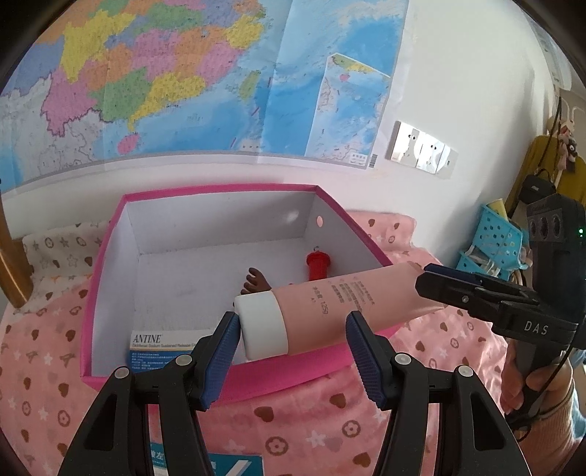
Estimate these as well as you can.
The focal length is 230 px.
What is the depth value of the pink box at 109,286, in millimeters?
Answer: 163 mm
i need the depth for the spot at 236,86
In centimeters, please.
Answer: 23.4 cm
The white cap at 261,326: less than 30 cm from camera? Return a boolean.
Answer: True
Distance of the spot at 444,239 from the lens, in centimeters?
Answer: 65.5 cm
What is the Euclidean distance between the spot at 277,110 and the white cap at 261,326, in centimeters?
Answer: 29.6 cm
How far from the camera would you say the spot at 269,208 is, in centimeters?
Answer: 33.9 cm
